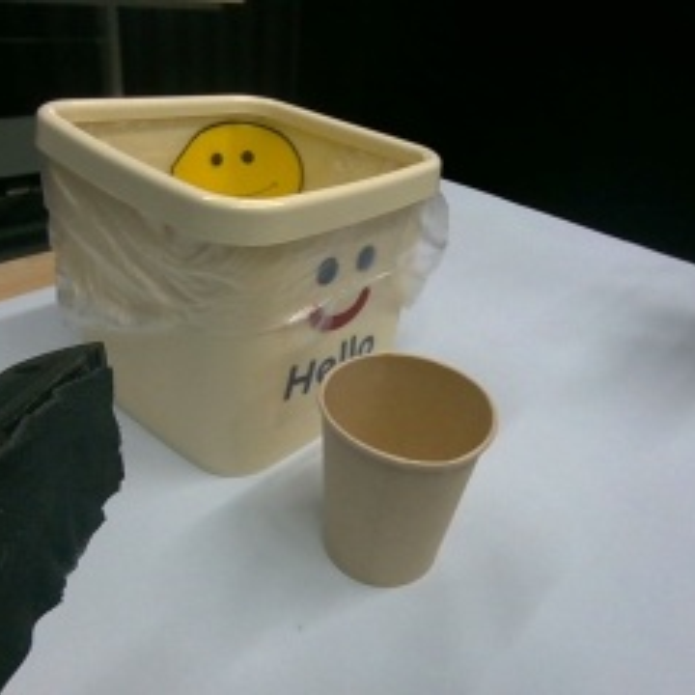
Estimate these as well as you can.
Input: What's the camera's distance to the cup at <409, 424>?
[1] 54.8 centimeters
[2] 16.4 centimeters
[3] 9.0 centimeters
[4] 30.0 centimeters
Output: 4
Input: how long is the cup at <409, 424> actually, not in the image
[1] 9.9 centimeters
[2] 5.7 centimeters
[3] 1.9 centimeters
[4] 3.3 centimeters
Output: 1
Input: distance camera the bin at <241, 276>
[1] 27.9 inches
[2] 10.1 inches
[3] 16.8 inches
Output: 2
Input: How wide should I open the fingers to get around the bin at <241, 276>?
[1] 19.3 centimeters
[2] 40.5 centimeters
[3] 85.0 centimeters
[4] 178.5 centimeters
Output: 1
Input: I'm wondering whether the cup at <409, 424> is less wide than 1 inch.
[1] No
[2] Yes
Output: 1
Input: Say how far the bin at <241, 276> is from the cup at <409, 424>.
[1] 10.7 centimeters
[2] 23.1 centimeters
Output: 1
